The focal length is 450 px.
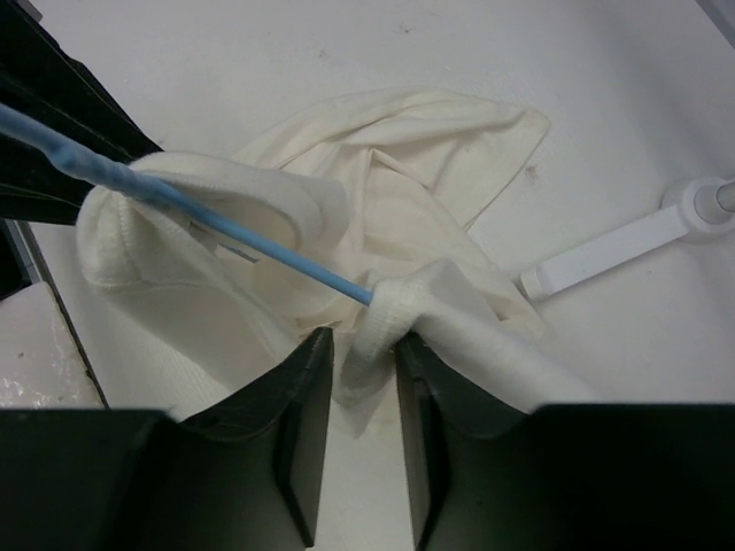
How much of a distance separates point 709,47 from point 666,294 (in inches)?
10.60

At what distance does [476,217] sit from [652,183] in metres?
0.178

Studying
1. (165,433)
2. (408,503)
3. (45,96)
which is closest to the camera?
(165,433)

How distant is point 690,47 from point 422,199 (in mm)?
332

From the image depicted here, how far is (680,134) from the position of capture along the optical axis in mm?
443

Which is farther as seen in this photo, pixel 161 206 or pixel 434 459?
pixel 161 206

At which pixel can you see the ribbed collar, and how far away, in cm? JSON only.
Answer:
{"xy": [402, 304], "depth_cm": 13.2}

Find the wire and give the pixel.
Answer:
(264, 247)

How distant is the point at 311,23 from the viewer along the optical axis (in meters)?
0.463

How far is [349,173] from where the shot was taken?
402 mm

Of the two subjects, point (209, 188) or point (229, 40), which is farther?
point (229, 40)

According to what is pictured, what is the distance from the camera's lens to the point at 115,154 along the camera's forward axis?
116 millimetres

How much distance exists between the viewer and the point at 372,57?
1.495 feet

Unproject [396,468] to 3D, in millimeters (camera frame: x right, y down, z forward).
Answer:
(28, 165, 381)

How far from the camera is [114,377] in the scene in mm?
394

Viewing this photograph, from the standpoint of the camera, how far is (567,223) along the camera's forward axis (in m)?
0.424

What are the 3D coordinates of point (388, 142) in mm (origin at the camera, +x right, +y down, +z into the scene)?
(23, -119, 411)

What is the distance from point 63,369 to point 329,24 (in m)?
0.416

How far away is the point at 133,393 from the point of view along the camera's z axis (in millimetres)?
391
